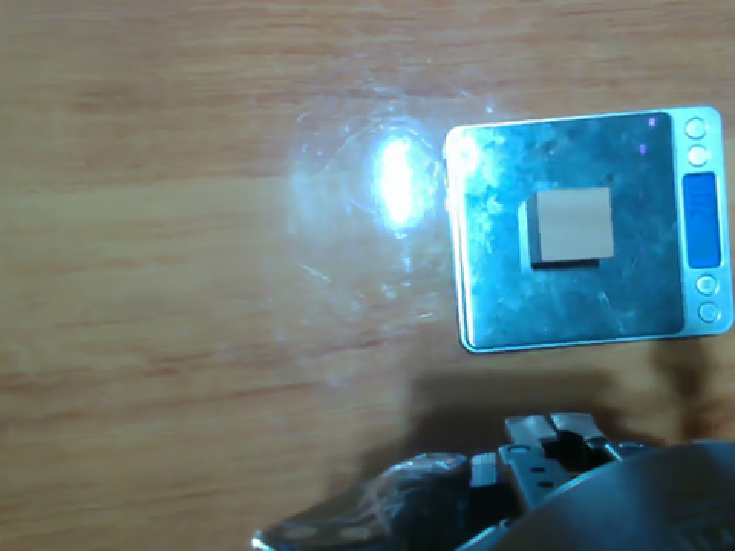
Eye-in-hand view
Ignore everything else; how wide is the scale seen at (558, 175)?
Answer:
About 12.7 cm.
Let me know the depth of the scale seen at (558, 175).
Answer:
Around 31.6 cm.
